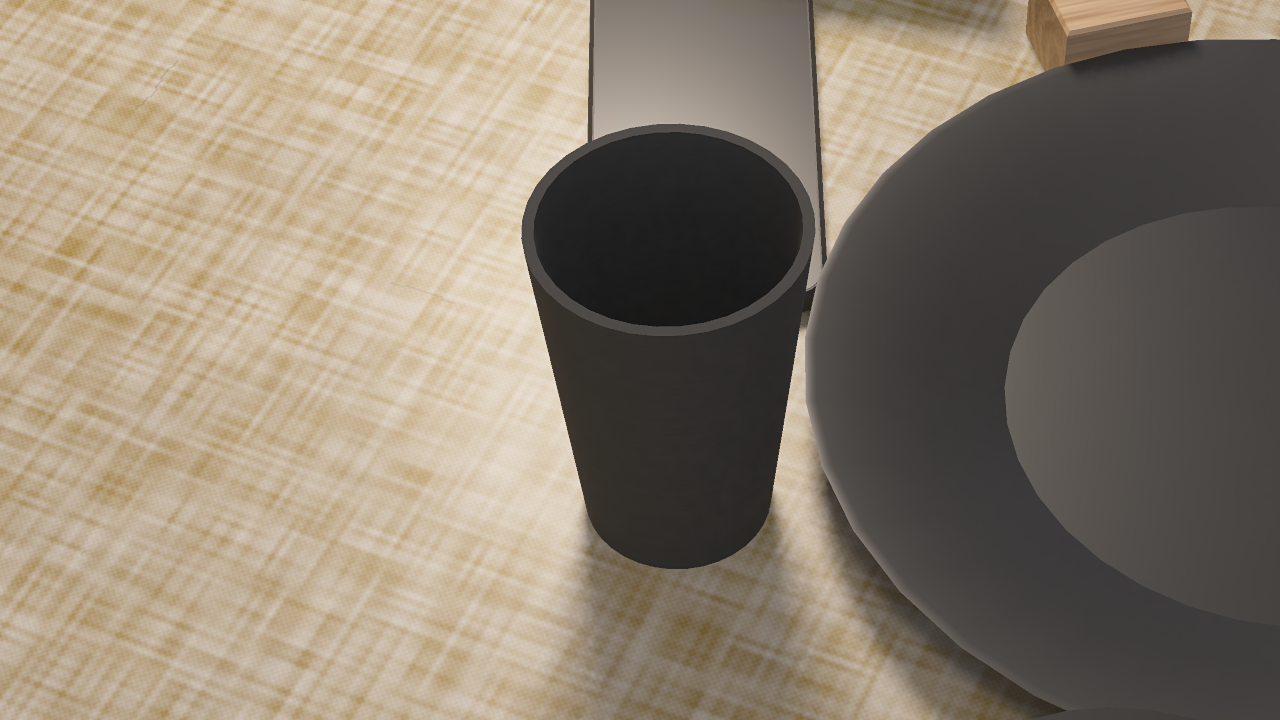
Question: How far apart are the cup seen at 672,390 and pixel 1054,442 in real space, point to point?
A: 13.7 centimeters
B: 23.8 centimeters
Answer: A

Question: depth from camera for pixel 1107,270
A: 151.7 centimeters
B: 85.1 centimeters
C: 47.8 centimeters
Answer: B

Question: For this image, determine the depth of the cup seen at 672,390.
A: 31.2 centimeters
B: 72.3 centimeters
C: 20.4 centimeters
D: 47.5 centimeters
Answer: B

